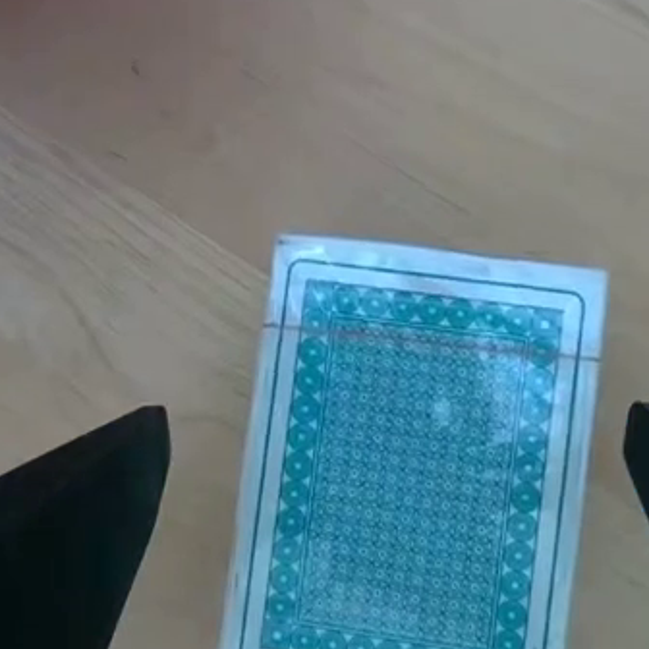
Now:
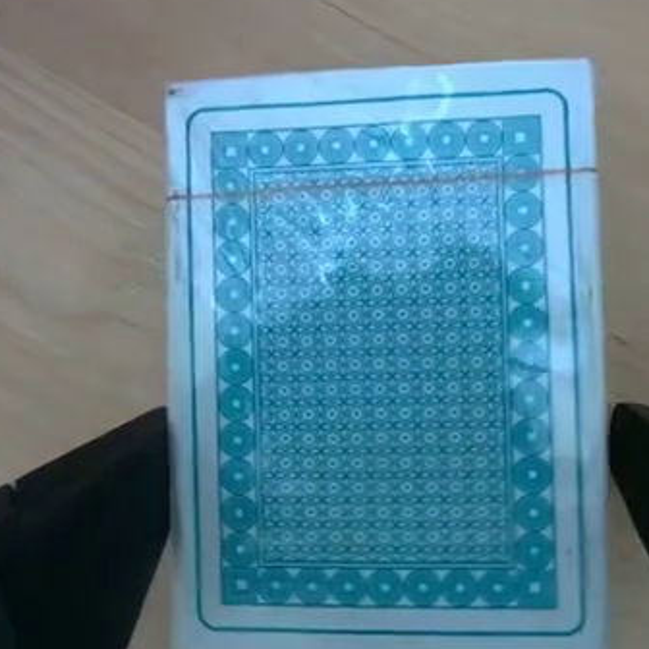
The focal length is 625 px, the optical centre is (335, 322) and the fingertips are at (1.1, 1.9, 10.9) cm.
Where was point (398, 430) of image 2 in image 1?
[417, 534]
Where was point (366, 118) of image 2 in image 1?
[428, 289]
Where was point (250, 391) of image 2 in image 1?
[306, 486]
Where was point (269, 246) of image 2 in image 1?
[338, 375]
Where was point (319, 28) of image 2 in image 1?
[390, 189]
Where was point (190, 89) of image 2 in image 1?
[294, 242]
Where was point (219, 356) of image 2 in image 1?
[286, 455]
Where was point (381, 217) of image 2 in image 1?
[429, 368]
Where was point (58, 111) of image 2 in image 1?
[177, 247]
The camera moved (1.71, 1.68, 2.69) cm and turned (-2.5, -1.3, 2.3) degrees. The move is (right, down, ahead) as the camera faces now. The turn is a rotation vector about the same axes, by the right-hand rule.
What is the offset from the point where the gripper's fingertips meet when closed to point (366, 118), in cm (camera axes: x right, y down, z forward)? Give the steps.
In image 1: (428, 289)
Lens distortion: small
Without the rotation = (428, 289) rotated by (2.5, 1.3, -2.3) degrees = (441, 257)
Shift in y = 257 - 118 = 139 px
Pixels from centre = 257 - 322 = -65 px
Depth = (focal length * move down - pixels from centre * move ahead) / shift = (625 * 1.68 - (-65) * 2.69) / 139 = (1050 - (-174.85)) / 139 = 1224.85 / 139 = 8.8 cm
Right of the camera = (x - centre x) * depth / focal length = (366 - 335) * 8.8 / 625 = 0.4 cm
Down from the camera = (y - centre y) * depth / focal length = (118 - 322) * 8.8 / 625 = -2.9 cm
From the fingertips = (right, down, depth) - fingertips = (0.4, -2.9, 8.8) - (1.1, 1.9, 10.9) = (-0.7, -4.8, -2.1) cm
Is that point where the fingertips would close? no
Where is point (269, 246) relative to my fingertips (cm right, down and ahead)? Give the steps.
In image 1: (338, 375)
Lens distortion: small
Without the rotation = (338, 375) rotated by (2.5, 1.3, -2.3) degrees = (354, 347)
Shift in y = 347 - 246 = 101 px
Pixels from centre = 347 - 322 = 25 px
Depth = (focal length * move down - pixels from centre * move ahead) / shift = (625 * 1.68 - 25 * 2.69) / 101 = (1050 - 67.25) / 101 = 982.75 / 101 = 9.7 cm
Right of the camera = (x - centre x) * depth / focal length = (269 - 335) * 9.7 / 625 = -1.0 cm
Down from the camera = (y - centre y) * depth / focal length = (246 - 322) * 9.7 / 625 = -1.2 cm
From the fingertips = (right, down, depth) - fingertips = (-1.0, -1.2, 9.7) - (1.1, 1.9, 10.9) = (-2.1, -3.1, -1.2) cm
Is that point where the fingertips would close? no
